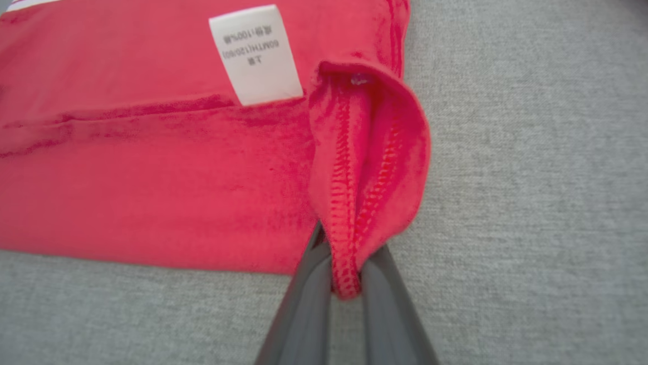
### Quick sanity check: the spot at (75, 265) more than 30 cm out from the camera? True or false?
False.

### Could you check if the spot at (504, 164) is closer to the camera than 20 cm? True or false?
True.

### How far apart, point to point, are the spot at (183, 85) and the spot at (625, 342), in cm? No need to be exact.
roughly 21 cm

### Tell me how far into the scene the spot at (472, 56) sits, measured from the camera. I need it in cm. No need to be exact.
13 cm from the camera.

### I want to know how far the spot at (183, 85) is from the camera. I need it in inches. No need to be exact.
It's roughly 6 in from the lens.

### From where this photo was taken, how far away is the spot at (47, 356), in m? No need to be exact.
That's 0.10 m.

